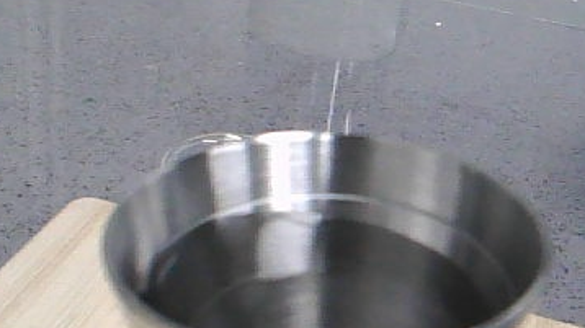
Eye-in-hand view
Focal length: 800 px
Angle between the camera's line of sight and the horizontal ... 29°
